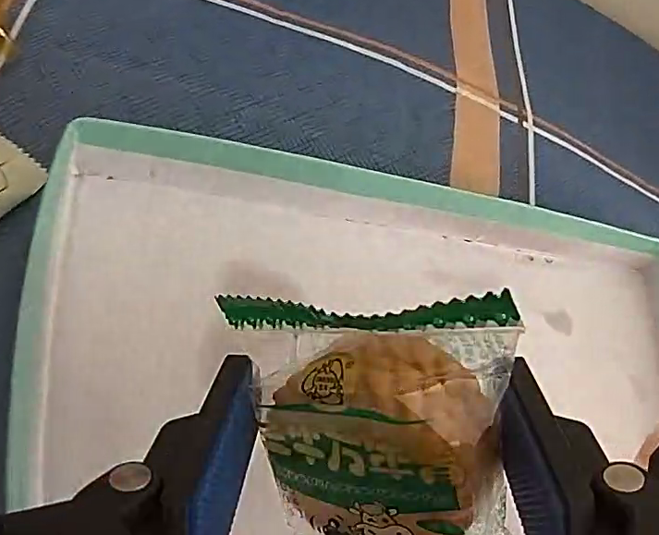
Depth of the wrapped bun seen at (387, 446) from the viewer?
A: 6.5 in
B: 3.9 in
B
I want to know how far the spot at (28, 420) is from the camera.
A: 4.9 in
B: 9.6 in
A
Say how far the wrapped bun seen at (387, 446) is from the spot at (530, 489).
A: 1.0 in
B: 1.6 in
A
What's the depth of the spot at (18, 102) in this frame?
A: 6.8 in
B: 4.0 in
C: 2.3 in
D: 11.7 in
A
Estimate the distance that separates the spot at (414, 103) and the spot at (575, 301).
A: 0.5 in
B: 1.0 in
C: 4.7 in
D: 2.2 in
C
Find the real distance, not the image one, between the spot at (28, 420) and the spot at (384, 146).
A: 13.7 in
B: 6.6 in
B
